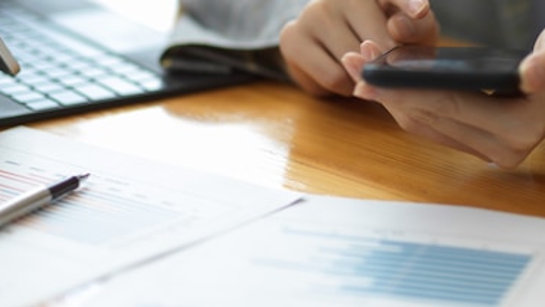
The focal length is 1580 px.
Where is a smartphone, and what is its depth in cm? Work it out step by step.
Position in the image: (447, 69)
Edge pixels: (363, 68), (517, 71)
Span in pixels = sqrt((517 - 363)^2 + (71 - 68)^2) = 154 px
Physical span: about 8.4 cm
Depth = focal length * physical span / span in pixels = 1580 * 8.4 / 154 = 86.2 cm
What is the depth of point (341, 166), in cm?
94.4
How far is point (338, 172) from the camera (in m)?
0.934
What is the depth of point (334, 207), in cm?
87.6
